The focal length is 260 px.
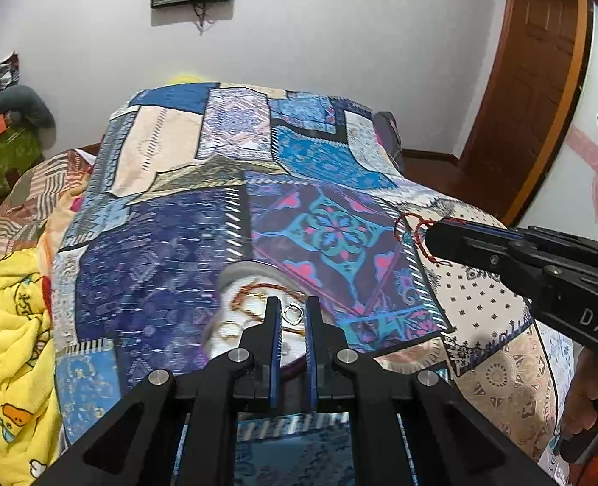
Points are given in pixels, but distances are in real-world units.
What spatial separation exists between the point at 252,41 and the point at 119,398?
4.769 ft

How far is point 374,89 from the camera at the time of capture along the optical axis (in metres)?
1.391

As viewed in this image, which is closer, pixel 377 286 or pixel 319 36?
pixel 377 286

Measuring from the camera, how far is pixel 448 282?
11.19 inches

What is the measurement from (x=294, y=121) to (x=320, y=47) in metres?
0.900

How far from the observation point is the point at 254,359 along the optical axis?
0.078 metres

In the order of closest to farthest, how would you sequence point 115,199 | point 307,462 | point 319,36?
point 307,462 → point 115,199 → point 319,36

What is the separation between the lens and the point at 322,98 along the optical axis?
71.5 cm

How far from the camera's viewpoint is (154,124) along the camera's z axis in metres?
0.485

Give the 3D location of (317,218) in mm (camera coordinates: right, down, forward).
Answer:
(20, -28, 291)

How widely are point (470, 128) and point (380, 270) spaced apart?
7.119ft

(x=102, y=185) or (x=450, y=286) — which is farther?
(x=102, y=185)

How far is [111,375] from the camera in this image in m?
0.160

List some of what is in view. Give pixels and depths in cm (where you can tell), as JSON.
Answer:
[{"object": "patchwork bedspread", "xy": [166, 263], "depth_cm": 22.2}, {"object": "small ring", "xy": [292, 314]}]

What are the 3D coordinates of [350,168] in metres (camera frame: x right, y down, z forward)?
(0.124, -0.176, 0.593)

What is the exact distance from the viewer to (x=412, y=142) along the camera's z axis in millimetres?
1781

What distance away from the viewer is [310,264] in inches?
10.27

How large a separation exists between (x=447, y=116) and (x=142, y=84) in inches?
83.13
